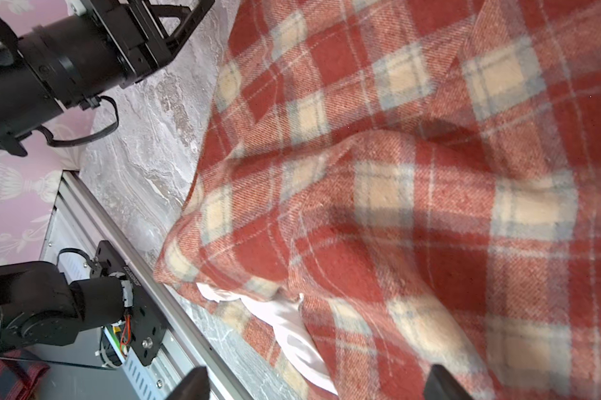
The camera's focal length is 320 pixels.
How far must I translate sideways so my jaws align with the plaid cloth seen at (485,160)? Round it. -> Right by 12 centimetres
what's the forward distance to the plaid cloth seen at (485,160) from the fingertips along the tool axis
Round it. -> 16 centimetres
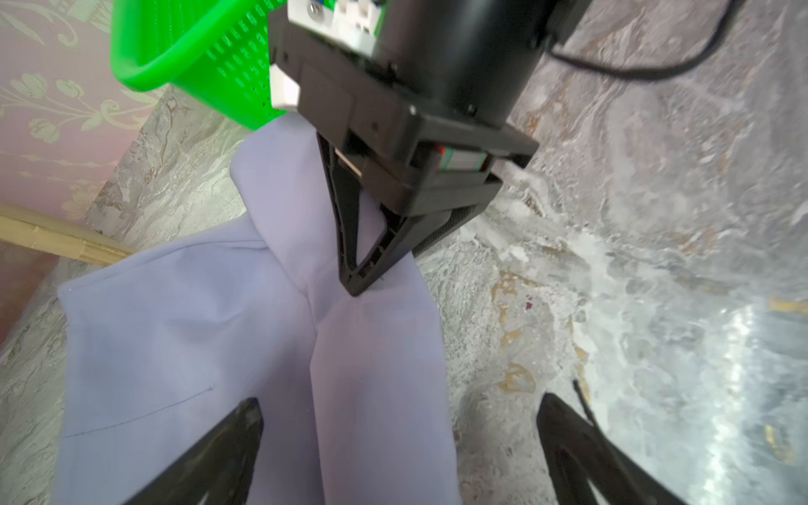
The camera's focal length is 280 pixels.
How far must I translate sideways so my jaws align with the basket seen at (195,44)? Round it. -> Left by 13 centimetres
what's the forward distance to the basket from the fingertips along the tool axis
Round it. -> 15 centimetres
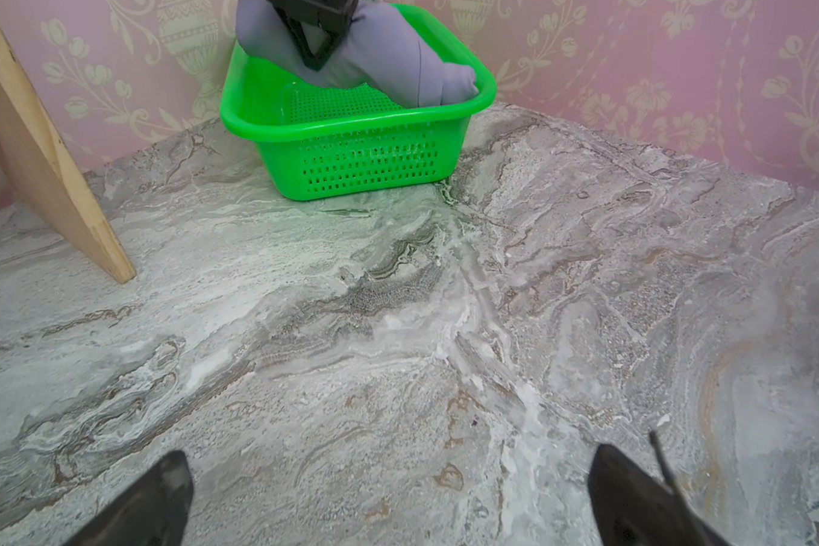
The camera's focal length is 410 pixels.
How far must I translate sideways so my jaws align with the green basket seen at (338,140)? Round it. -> Left by 5 centimetres
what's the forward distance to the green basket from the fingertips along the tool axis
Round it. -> 30 centimetres
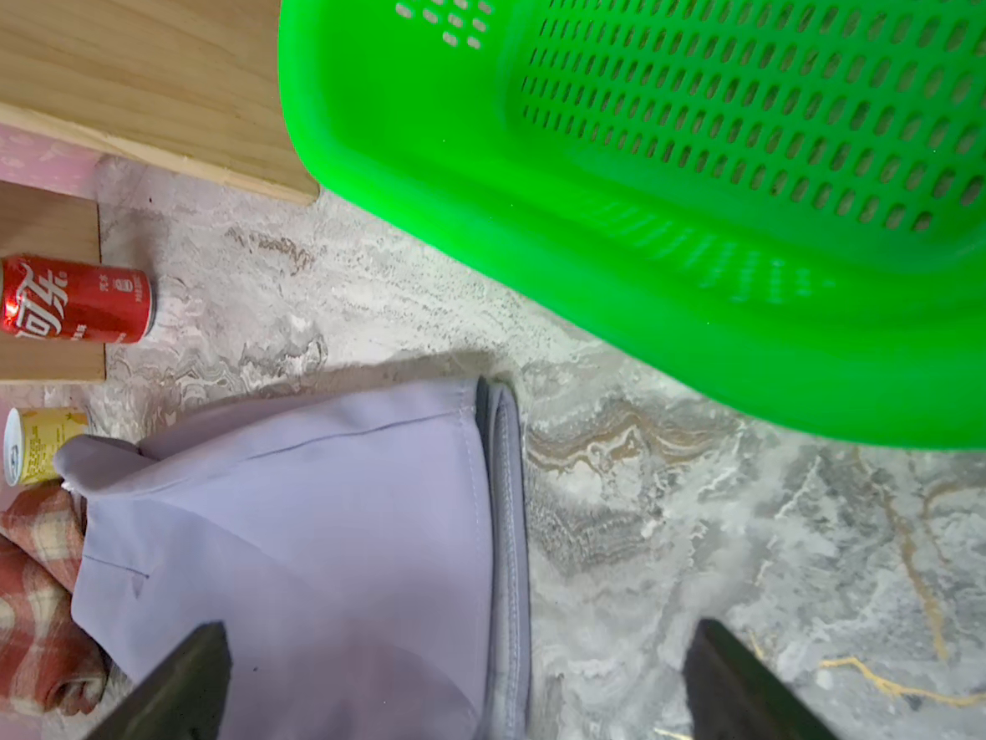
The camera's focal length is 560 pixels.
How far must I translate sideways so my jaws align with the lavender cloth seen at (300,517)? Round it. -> Left by 9 centimetres
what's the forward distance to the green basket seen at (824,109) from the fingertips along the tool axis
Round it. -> 12 centimetres
